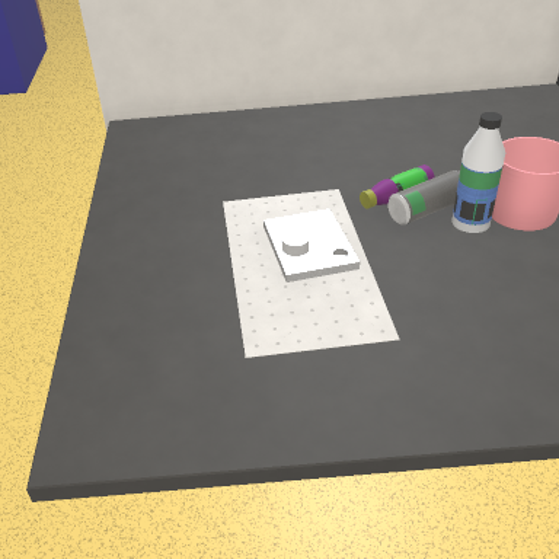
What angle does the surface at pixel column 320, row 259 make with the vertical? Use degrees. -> around 90 deg
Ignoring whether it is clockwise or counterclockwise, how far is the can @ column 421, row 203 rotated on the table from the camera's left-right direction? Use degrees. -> around 32 deg
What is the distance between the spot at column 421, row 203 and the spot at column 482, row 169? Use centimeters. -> around 11.0 cm
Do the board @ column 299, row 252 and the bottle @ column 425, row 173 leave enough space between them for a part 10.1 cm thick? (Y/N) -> N
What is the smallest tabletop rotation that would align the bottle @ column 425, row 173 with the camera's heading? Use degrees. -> around 59 deg
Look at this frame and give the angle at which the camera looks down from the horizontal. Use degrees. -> around 40 deg
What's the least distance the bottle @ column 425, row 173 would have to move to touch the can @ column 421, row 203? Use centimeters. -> around 1.1 cm
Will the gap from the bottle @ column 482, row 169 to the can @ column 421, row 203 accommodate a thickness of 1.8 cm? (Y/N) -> N
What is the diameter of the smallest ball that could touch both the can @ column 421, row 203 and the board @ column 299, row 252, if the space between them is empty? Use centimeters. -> around 9.0 cm
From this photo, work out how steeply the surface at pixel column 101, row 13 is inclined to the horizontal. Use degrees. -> around 90 deg
